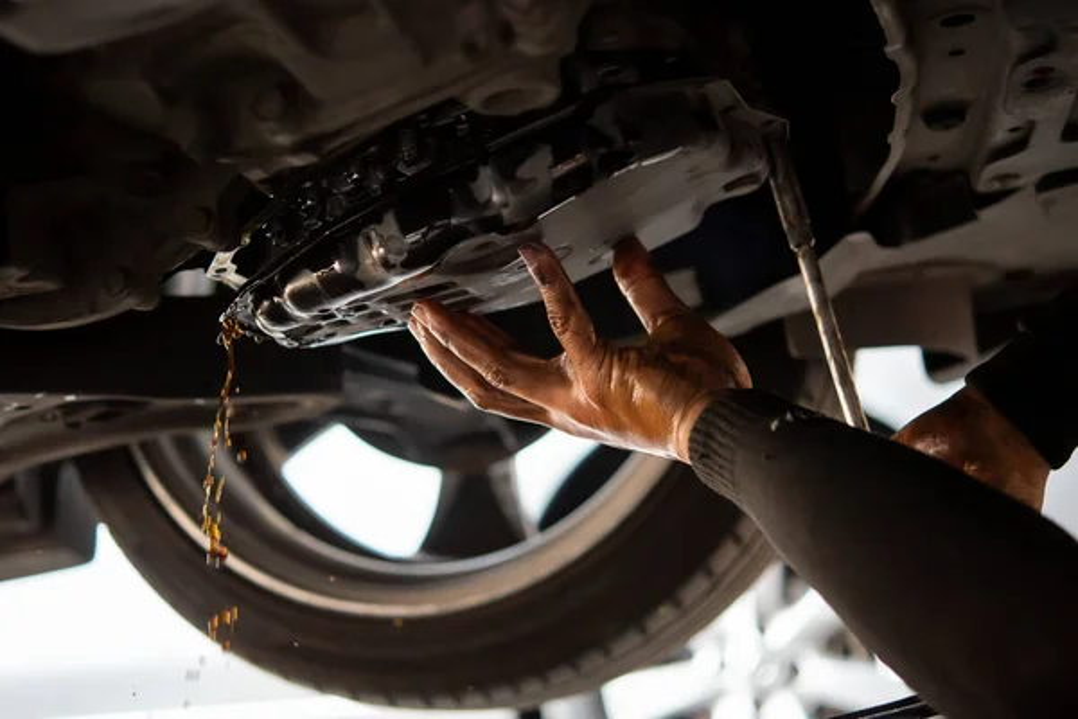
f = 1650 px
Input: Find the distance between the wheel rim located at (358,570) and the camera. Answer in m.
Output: 1.50
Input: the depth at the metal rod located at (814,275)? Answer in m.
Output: 1.05
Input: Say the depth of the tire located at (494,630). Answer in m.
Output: 1.42
